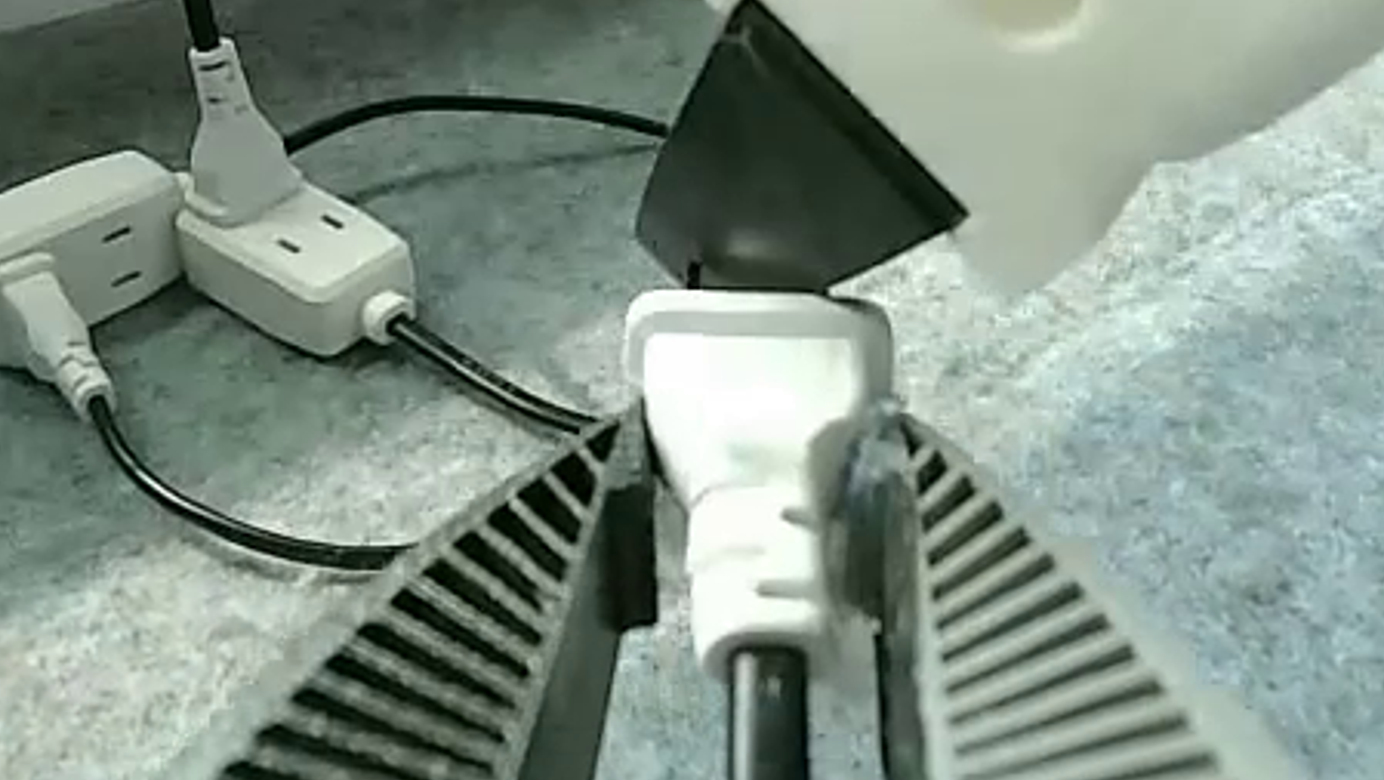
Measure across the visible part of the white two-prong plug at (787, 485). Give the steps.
True size ≈ 3.2 cm
Endpoints: (748, 294), (819, 638)
Apparent size = √((819 - 748)² + (638 - 294)²) = 351 px
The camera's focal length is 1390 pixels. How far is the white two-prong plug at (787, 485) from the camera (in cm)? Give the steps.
Distance from the camera = focal length × true size / apparent size = 1390 × 3.2 / 351 = 12.7 cm
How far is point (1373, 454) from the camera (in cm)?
28.5
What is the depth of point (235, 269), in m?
0.297
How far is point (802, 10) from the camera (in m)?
0.102
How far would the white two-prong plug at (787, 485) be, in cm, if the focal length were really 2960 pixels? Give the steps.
Distance from the camera = focal length × true size / apparent size = 2960 × 3.2 / 351 = 27.0 cm
